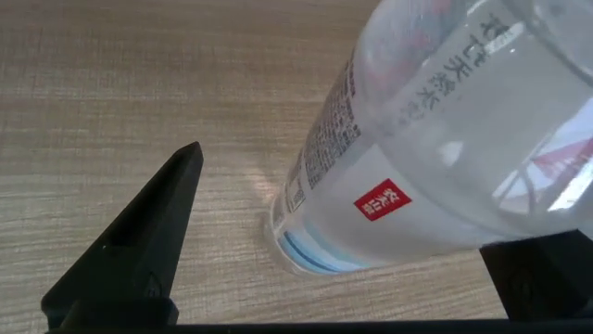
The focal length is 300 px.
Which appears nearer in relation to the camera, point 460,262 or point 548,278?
point 548,278

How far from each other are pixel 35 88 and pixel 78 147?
0.048 m

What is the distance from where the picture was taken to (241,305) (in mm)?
171

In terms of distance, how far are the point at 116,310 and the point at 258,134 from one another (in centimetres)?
16.4

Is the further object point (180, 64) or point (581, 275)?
point (180, 64)

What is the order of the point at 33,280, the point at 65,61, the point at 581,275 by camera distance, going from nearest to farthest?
the point at 581,275
the point at 33,280
the point at 65,61

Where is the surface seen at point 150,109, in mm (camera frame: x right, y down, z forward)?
(-95, -36, 198)

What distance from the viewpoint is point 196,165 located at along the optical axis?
0.376 ft

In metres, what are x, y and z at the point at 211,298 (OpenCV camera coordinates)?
(-0.047, 0.075, 0.168)

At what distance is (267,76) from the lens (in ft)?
0.776

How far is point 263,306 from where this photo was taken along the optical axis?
174 millimetres

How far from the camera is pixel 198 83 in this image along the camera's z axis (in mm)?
216

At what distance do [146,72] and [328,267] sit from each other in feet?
0.580

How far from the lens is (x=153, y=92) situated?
203 millimetres

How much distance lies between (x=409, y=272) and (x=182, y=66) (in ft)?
0.718

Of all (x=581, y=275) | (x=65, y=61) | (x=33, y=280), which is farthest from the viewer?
(x=65, y=61)

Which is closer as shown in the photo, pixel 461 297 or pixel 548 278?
pixel 548 278

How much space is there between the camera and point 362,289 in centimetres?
19.6

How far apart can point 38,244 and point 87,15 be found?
0.518 feet

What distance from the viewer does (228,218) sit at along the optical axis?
0.613 feet

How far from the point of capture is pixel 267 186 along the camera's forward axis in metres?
0.202

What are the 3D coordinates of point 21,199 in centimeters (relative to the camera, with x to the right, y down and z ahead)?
(-14.5, 1.9, 15.8)

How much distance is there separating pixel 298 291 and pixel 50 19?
24.3cm
